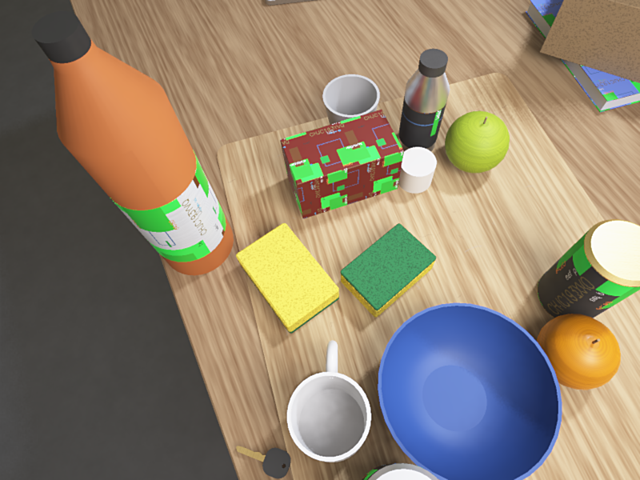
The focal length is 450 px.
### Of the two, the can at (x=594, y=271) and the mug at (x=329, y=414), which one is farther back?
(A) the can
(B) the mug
B

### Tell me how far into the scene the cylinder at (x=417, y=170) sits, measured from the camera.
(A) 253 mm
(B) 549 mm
B

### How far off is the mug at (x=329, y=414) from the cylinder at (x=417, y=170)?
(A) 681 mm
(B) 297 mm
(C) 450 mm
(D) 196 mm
B

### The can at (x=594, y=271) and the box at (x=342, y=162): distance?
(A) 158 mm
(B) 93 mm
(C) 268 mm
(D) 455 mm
C

